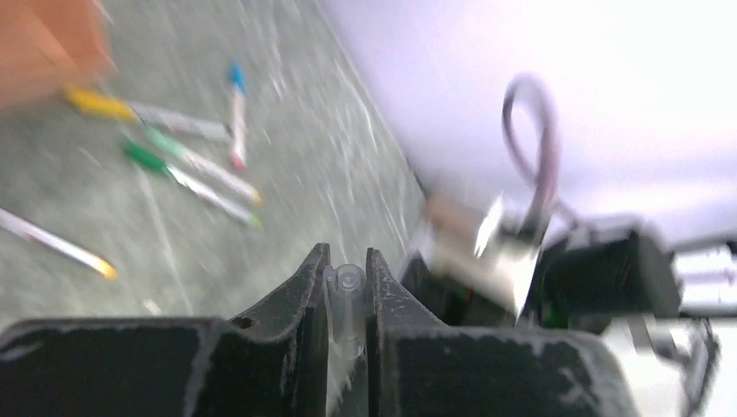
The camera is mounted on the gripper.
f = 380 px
| measured distance the surface at (691, 149) to the surface at (322, 326) (metres) | 0.698 |
| the surface at (691, 149) observed depth (metres) | 0.563 |
| the surface at (709, 191) depth (metres) | 0.586 |
